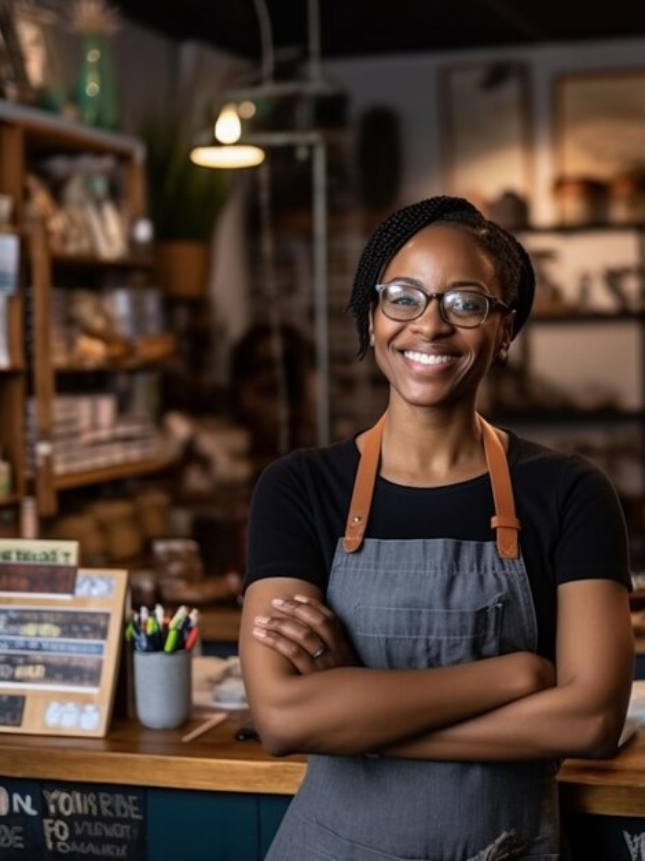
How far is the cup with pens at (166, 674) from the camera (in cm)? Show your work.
Opposite edges: (159, 604), (159, 729)
True size ≈ 22.4 cm
Size in pixels = 729 - 604 = 125 px
Focal length ≈ 1620 px
Depth = focal length · true size / size in pixels = 1620 · 22.4 / 125 = 290.3 cm
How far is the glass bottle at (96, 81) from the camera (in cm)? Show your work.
Opposite edges: (96, 35), (96, 126)
True size ≈ 34.8 cm
Size in pixels = 126 - 35 = 91 px
Depth = focal length · true size / size in pixels = 1620 · 34.8 / 91 = 619.5 cm
